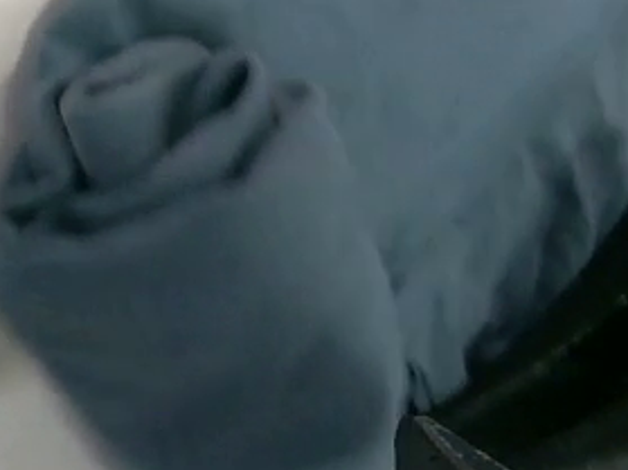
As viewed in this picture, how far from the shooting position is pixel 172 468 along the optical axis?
0.16 metres

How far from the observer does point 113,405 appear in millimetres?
158

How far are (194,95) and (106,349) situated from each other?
4.7cm

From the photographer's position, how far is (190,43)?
16.1 centimetres

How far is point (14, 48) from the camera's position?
0.14 meters

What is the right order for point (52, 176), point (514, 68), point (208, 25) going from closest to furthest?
point (52, 176) < point (208, 25) < point (514, 68)

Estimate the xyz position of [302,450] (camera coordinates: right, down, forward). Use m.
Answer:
(-0.002, 0.041, 0.167)

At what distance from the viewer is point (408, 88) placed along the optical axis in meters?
0.22

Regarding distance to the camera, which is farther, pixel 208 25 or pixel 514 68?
pixel 514 68

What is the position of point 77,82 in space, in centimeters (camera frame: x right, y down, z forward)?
(-4.0, -2.6, 14.8)

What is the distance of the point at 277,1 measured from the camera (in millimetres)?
183

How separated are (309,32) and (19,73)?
67 millimetres

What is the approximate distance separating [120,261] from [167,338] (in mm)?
17

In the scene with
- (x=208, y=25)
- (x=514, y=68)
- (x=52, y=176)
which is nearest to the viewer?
(x=52, y=176)

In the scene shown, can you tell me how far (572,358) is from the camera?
0.721 feet

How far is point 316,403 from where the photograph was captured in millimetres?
164

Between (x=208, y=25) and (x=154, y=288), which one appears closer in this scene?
(x=154, y=288)

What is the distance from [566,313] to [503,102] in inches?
2.40

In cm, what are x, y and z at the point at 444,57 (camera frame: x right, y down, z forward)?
(3.1, -4.3, 22.6)

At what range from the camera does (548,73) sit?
26.1 cm

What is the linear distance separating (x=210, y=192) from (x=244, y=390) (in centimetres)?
3.8

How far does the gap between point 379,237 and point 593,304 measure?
54mm
